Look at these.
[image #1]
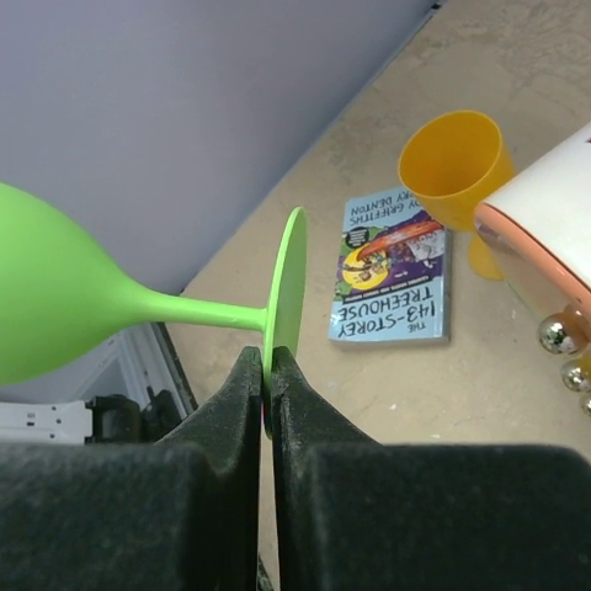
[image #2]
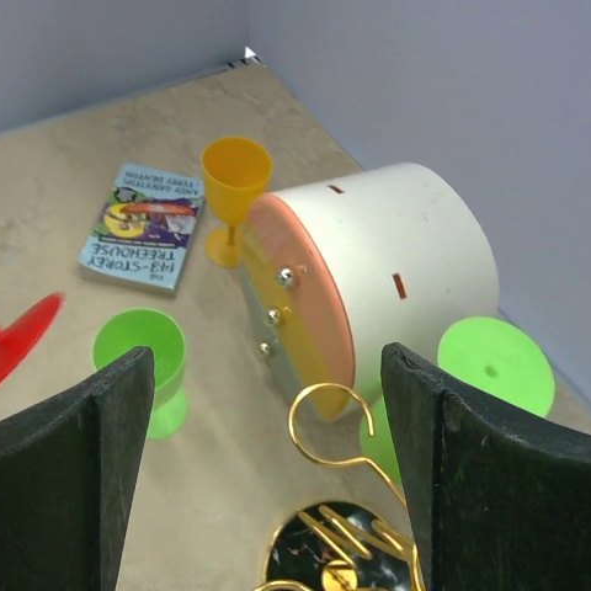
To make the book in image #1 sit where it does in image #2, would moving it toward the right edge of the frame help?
No
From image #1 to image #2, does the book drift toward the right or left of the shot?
Left
